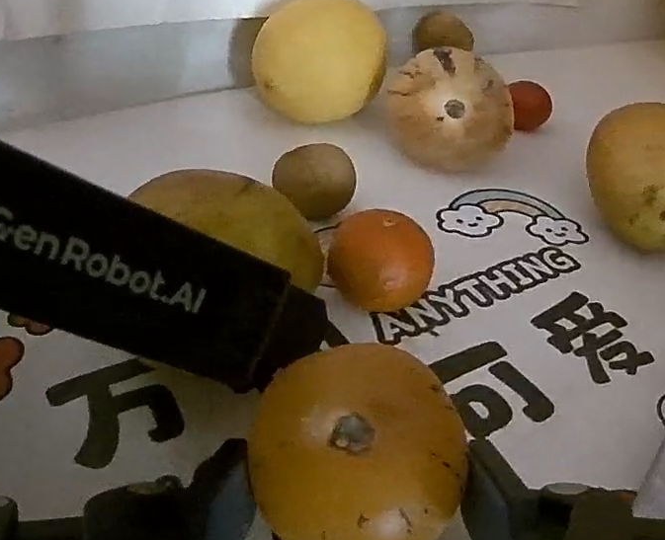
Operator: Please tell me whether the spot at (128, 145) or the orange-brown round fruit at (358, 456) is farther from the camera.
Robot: The spot at (128, 145).
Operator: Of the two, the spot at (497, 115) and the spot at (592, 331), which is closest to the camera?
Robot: The spot at (592, 331).
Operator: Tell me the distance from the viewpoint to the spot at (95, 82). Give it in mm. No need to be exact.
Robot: 307 millimeters.
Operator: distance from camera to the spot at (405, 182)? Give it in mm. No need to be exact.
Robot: 291 millimeters.
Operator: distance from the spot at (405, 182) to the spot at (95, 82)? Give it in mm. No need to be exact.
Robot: 142 millimeters.
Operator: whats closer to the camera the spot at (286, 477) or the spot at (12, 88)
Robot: The spot at (286, 477).
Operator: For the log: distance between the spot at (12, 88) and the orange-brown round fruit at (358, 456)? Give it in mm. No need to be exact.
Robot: 245 millimeters.
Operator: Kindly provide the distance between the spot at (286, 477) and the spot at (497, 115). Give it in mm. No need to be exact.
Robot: 199 millimeters.
